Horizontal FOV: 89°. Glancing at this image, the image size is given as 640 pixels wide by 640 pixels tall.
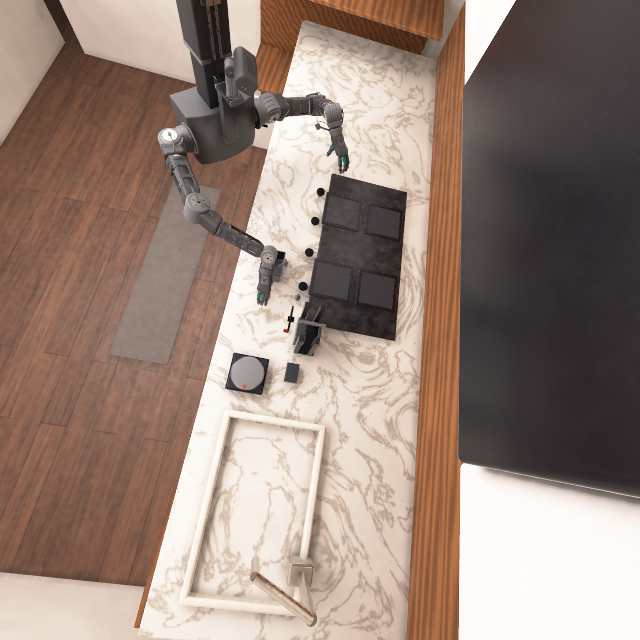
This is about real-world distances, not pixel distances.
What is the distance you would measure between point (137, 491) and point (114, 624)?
0.650 meters

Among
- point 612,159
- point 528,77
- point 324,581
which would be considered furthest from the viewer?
point 324,581

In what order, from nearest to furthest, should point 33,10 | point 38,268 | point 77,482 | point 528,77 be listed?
point 528,77
point 77,482
point 38,268
point 33,10

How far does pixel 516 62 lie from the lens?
0.846m

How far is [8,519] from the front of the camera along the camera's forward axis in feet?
6.289

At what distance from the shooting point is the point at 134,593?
1.847 meters

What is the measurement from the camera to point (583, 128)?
0.586 meters

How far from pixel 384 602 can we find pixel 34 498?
6.879ft

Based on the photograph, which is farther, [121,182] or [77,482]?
[121,182]

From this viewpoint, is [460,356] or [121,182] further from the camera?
[121,182]

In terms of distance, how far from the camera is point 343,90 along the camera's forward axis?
2.187 m

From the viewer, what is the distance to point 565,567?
531mm

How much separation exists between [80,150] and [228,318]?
238.8cm

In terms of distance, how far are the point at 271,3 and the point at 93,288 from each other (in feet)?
8.205

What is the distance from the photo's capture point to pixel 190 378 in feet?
7.622

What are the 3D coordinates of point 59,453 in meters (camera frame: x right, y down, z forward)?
(-1.653, 0.847, 2.057)

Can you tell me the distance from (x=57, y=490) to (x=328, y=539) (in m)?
1.771

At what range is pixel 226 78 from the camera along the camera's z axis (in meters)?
1.180

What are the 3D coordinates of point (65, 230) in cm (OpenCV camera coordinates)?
(-195.6, -68.8, 249.2)

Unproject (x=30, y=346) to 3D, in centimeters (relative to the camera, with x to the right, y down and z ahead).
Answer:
(-197.5, 18.1, 221.2)

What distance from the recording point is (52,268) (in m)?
2.391

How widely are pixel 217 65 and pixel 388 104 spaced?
4.590 ft

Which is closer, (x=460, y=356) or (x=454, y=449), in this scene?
(x=460, y=356)
